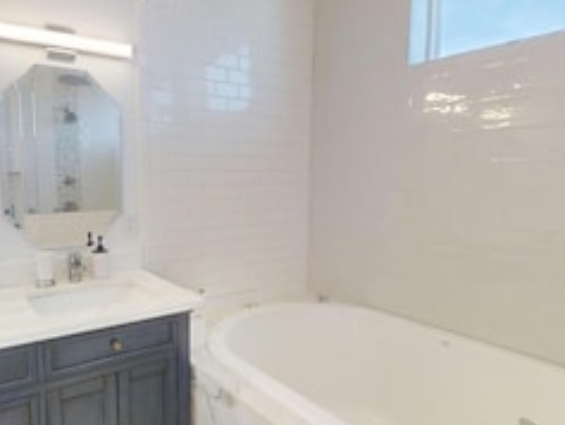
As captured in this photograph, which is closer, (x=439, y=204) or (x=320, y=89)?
(x=439, y=204)

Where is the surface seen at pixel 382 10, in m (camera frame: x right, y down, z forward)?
(0.41, -0.97, 2.41)

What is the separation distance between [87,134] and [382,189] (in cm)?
146

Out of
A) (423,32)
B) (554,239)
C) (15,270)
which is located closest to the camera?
(15,270)

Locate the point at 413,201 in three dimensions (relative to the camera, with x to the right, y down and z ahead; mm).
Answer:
(547, -49, 2385)

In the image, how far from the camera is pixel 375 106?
247cm

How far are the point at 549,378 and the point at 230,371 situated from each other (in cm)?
117

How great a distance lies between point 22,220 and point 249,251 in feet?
3.95

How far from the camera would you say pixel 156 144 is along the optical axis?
82.2 inches

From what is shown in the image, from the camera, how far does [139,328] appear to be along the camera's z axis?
61.3 inches

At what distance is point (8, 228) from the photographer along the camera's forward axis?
5.42 ft

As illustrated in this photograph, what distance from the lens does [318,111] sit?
273cm

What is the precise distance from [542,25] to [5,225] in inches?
87.4

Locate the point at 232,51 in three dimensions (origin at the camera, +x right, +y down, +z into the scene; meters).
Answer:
(-0.31, -0.81, 2.35)

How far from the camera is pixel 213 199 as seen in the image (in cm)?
234

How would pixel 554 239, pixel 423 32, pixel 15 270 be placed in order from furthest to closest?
pixel 423 32
pixel 554 239
pixel 15 270

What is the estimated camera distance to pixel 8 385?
1.23m

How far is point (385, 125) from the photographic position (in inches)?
96.3

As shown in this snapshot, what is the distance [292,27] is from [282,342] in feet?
5.53

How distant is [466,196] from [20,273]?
6.26ft

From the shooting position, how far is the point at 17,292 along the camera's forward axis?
1627 mm

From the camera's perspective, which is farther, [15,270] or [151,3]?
[151,3]
